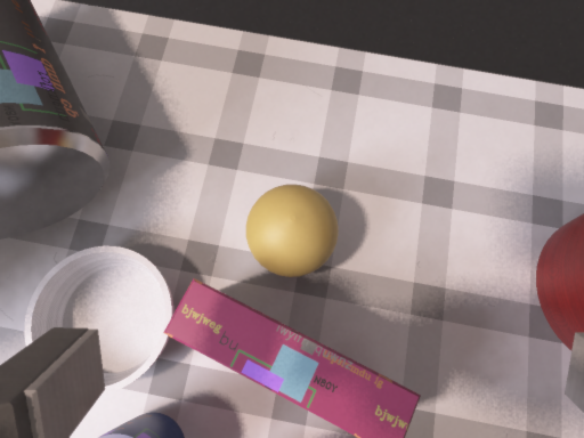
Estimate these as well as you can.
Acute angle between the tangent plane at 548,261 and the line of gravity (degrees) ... 8
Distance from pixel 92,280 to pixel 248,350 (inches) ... 4
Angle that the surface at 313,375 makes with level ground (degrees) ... 0
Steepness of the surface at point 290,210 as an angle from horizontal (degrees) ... 10
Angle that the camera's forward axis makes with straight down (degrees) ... 15
